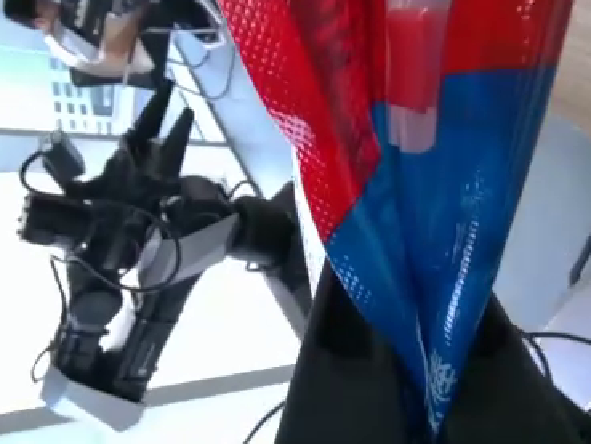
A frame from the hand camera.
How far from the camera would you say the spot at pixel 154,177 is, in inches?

Estimated at 25 in.

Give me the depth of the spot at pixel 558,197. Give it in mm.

Looks like 1279 mm.

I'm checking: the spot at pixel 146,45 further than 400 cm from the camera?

No.

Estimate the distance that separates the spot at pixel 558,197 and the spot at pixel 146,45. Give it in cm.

It's about 229 cm.

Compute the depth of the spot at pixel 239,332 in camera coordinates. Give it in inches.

Estimated at 91 in.

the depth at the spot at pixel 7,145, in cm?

About 283 cm from the camera.

